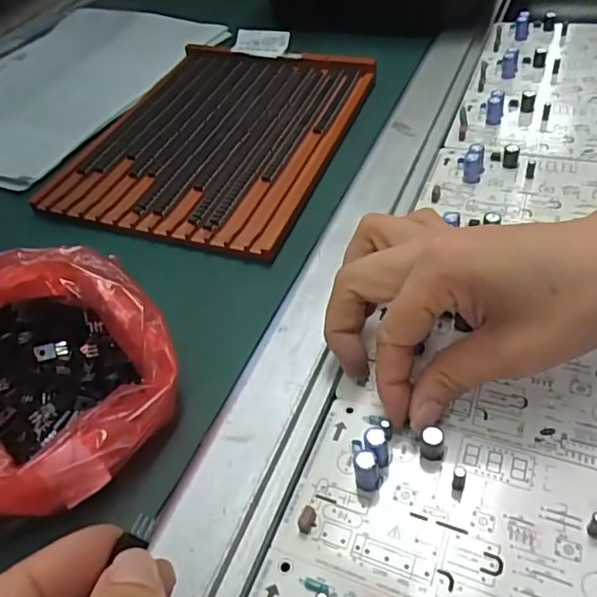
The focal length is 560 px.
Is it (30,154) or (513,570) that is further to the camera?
(30,154)

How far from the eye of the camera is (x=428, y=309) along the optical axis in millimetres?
226

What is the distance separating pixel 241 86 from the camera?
462mm

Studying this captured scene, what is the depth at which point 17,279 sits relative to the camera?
28.2 centimetres

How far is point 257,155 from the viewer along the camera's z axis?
40.1 cm

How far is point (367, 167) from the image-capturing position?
0.394 m

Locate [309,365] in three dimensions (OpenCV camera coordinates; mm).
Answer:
(6, 33, 277)

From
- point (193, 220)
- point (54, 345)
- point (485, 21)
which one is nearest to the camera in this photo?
point (54, 345)

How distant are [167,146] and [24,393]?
0.217 meters

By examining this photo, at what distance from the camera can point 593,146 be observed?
38.5 cm

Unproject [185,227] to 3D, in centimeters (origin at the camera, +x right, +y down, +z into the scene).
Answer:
(-7.1, -4.5, 35.4)

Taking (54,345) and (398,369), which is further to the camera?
(54,345)

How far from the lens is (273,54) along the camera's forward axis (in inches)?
19.62

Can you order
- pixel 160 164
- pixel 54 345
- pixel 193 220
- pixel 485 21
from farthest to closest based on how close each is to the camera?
pixel 485 21 > pixel 160 164 > pixel 193 220 > pixel 54 345

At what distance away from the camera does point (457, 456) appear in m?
0.246

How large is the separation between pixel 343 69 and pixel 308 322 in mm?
273

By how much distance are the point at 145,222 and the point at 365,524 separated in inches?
9.08

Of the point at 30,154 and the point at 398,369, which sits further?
the point at 30,154

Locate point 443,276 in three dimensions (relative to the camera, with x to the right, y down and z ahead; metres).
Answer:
(0.057, -0.009, 0.219)

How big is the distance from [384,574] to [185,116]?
1.184ft

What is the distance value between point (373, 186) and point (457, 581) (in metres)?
0.247

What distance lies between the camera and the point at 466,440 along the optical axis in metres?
0.251

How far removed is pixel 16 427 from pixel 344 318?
16.2 cm
